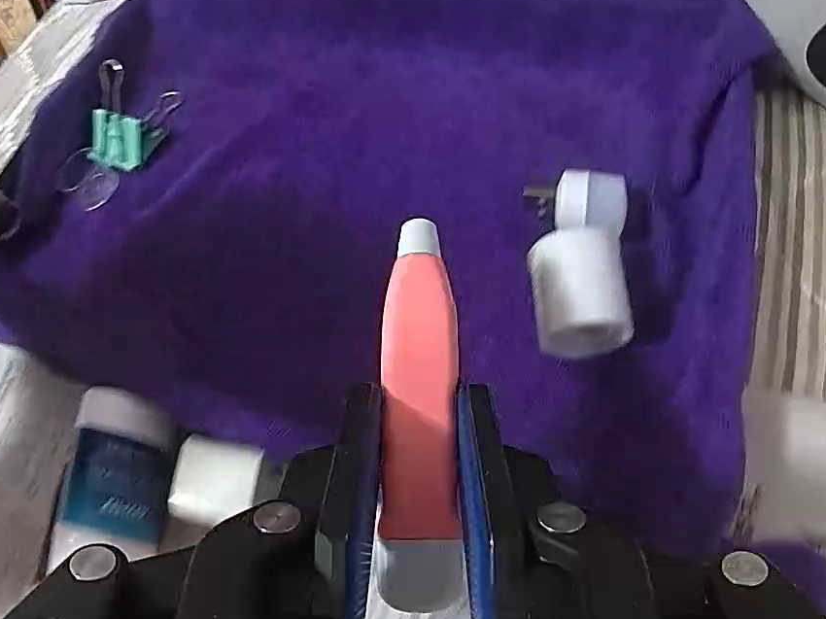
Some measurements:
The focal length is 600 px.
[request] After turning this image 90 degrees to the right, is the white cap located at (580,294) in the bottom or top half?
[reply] Bottom
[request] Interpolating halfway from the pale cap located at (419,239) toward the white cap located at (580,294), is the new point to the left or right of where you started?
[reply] Right
